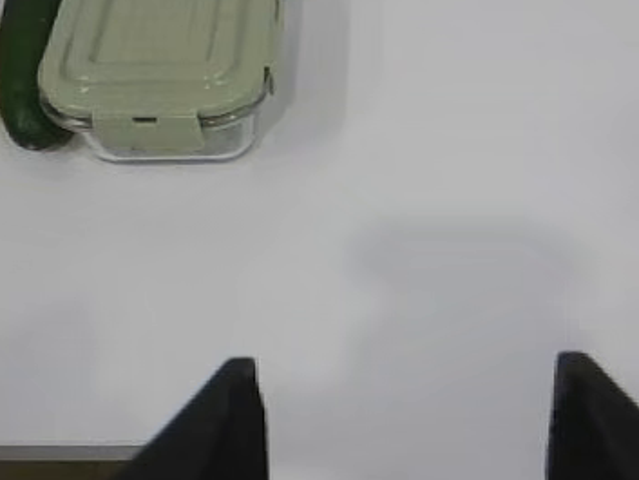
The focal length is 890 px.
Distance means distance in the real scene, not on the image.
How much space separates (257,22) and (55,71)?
93 millimetres

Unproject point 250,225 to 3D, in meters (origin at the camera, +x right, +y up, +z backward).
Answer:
(-0.032, 0.007, -0.416)

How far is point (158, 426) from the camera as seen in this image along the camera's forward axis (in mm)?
364

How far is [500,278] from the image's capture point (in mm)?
386

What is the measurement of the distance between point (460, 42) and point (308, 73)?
0.084 metres

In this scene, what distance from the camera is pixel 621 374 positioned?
1.161ft

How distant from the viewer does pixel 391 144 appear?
1.431 ft

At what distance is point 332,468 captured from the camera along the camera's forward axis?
0.346 meters

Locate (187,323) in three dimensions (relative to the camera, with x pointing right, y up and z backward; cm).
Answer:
(-5.6, -3.6, -39.0)

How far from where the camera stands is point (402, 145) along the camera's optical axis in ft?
1.426

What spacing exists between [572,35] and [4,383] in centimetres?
32.5

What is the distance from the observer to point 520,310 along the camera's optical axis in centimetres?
37.6

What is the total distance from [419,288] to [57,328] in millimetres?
156

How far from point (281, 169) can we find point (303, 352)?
101mm

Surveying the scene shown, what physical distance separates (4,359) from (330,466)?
147 millimetres

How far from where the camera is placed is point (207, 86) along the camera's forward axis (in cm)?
39.7

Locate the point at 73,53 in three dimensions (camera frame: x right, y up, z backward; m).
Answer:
(-0.109, 0.084, -0.412)

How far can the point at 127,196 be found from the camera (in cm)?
43.3
